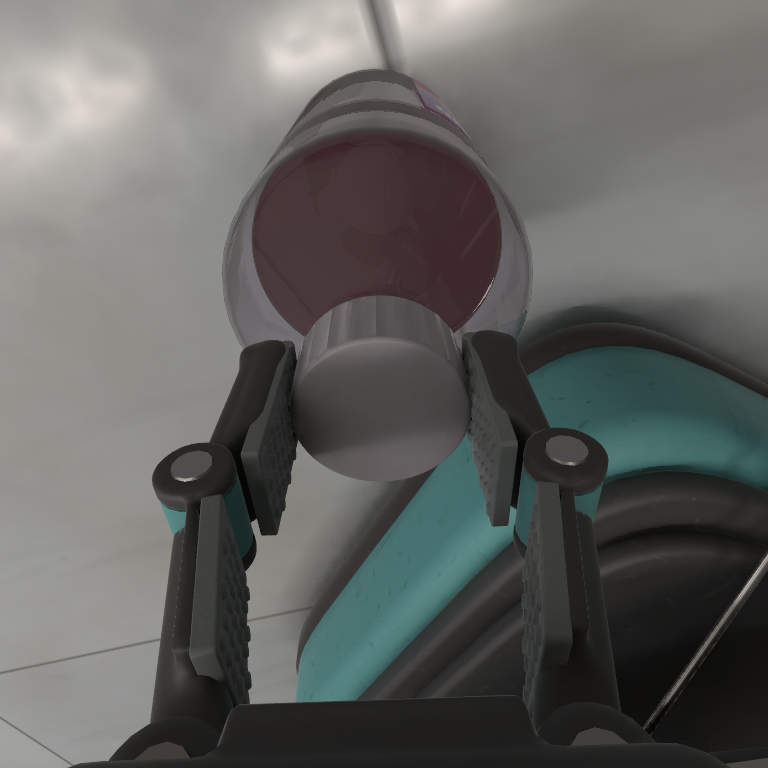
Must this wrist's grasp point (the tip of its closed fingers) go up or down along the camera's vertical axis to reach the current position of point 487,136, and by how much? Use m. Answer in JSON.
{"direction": "up", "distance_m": 0.156}

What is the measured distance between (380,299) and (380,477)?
0.046 meters

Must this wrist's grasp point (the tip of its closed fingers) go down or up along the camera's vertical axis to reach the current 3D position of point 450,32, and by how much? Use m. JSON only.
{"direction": "up", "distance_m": 0.199}

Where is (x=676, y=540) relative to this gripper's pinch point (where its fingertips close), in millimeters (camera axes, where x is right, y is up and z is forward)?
(152, -75, 147)

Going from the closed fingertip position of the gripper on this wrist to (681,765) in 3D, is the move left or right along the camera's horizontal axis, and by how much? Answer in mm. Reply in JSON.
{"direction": "right", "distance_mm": 27}

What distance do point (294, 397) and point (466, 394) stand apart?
0.133ft

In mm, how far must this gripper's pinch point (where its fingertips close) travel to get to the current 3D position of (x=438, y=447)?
18

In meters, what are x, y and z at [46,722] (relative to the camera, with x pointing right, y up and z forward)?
(-0.455, -0.457, 0.740)

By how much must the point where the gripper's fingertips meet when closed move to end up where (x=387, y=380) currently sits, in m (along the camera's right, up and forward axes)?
(0.002, 0.006, -0.010)

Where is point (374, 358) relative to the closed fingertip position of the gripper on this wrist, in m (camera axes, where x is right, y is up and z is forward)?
(-0.001, 0.011, -0.013)

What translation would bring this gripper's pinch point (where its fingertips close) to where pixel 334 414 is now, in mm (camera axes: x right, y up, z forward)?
(-11, -2, -4)

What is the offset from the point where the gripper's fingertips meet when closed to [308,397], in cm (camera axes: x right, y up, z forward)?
(-1.7, 0.2, -0.7)

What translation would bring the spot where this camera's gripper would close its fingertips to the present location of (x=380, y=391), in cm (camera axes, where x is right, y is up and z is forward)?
(0.0, 0.4, -0.8)

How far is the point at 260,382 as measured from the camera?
124 mm

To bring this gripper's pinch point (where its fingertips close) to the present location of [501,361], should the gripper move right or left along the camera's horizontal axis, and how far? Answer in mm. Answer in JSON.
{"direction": "right", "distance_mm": 28}

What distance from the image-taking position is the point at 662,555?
0.281 meters

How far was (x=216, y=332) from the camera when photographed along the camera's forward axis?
16.00 inches

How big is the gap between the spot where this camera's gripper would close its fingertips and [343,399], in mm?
11

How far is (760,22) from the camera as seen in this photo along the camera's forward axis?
0.992ft

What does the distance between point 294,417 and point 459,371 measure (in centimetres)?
4.1
